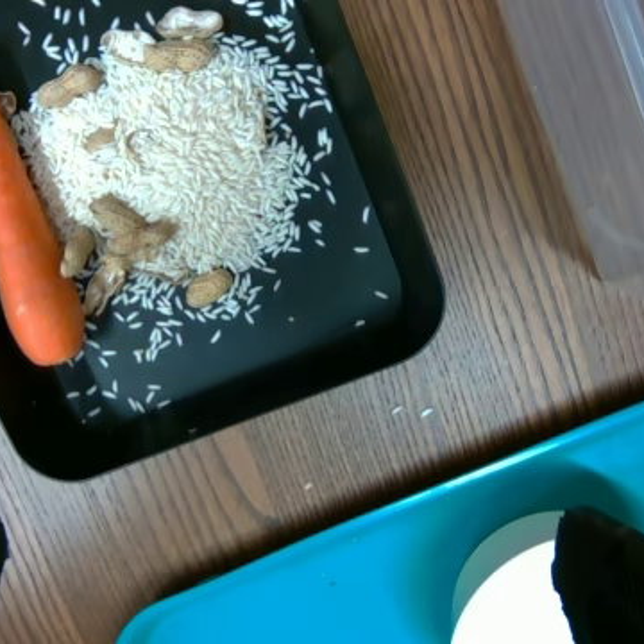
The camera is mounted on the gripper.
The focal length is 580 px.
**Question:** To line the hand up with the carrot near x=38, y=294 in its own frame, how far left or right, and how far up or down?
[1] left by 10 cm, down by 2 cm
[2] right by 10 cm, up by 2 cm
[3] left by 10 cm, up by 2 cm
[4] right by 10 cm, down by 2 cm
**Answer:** [1]

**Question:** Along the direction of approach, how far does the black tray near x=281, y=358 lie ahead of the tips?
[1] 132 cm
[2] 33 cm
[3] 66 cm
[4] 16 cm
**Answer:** [4]

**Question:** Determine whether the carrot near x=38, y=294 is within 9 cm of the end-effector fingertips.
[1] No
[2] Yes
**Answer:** [1]

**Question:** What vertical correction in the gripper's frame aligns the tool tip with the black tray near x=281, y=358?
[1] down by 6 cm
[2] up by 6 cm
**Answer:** [1]

